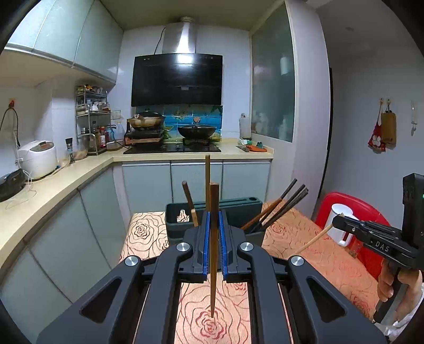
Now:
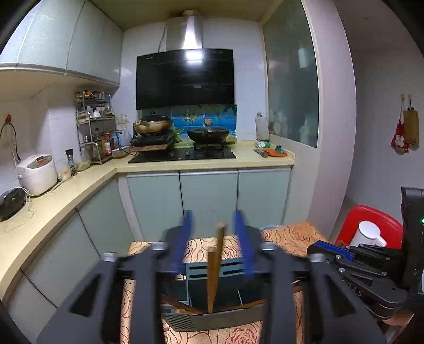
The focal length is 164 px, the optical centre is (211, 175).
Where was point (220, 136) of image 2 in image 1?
[207, 132]
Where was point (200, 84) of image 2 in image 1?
[191, 86]
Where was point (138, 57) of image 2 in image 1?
[136, 58]
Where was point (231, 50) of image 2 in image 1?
[221, 56]
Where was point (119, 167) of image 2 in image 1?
[115, 157]
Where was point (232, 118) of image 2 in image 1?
[218, 118]
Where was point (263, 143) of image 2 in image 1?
[245, 141]
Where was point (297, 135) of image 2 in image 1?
[276, 132]
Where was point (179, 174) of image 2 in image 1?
[170, 164]
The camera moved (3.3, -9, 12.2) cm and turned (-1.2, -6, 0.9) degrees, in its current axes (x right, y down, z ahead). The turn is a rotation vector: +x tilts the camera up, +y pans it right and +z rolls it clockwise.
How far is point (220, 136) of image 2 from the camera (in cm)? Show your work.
Match in image 1: (207, 132)
Lens distortion: small
Corrected for the turn = (207, 132) rotated by (1.2, 6, -0.9) degrees = (224, 128)
Disparity in y = 128 - 136 = -8 px, too small to triangulate
Estimated depth ≈ 113.9 cm
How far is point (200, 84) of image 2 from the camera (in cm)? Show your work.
Match in image 1: (191, 86)
Lens distortion: too large to triangulate
Estimated depth ≈ 119.4 cm
